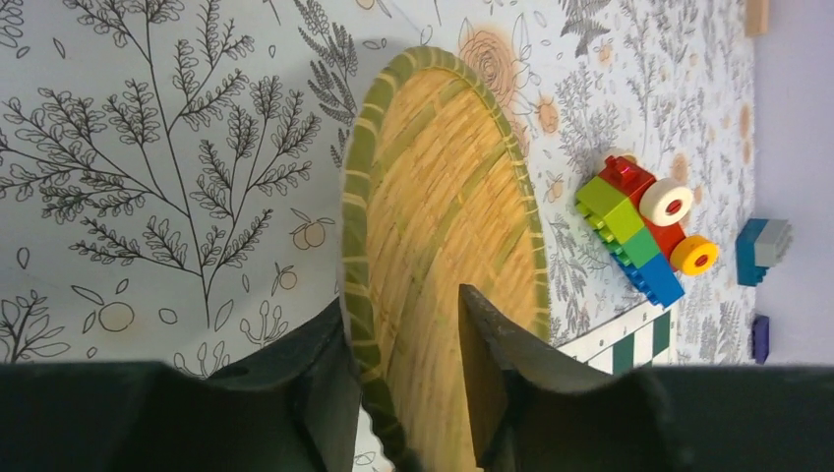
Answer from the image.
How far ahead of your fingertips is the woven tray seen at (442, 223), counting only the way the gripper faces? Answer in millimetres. 27 mm
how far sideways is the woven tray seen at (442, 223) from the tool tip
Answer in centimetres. 1.1 cm right
